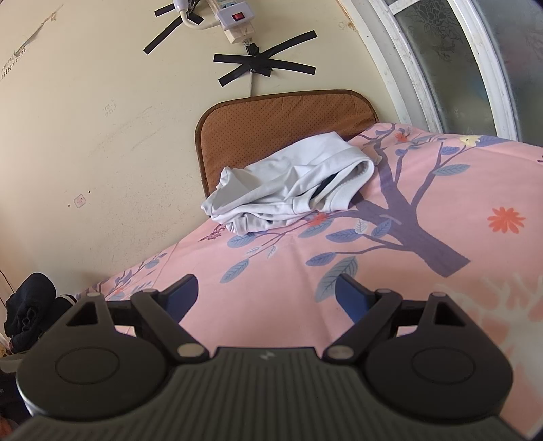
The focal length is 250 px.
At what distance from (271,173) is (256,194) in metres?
0.07

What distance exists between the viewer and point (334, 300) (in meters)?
0.16

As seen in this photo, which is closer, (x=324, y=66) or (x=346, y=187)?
(x=346, y=187)

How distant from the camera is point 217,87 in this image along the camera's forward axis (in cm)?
44.1

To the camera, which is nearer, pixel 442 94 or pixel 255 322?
pixel 255 322

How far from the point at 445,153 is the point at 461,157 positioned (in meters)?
0.03

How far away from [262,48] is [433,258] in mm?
478

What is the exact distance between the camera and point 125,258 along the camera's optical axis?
52.8 centimetres

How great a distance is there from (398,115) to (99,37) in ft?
2.33

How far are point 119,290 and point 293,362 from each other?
505 millimetres

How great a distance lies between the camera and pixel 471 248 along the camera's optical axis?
0.406 feet

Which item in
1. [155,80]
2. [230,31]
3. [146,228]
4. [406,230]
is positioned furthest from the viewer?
[146,228]

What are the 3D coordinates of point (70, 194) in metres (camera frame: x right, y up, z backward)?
(-0.455, 0.053, -0.463)

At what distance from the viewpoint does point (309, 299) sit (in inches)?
6.81

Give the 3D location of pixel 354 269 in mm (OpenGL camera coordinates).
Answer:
(67, -38, -175)

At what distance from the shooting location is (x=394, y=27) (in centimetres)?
35.6

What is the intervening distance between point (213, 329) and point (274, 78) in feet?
1.48

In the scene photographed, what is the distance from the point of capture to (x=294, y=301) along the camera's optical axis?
0.18 metres

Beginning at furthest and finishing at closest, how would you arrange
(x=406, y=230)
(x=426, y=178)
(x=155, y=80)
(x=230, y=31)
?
(x=155, y=80)
(x=230, y=31)
(x=426, y=178)
(x=406, y=230)

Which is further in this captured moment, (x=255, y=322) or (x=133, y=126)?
(x=133, y=126)

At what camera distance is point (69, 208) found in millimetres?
472

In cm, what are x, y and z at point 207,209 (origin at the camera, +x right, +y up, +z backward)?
(-7.1, 1.1, -31.6)

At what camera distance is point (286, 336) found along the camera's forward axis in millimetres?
152
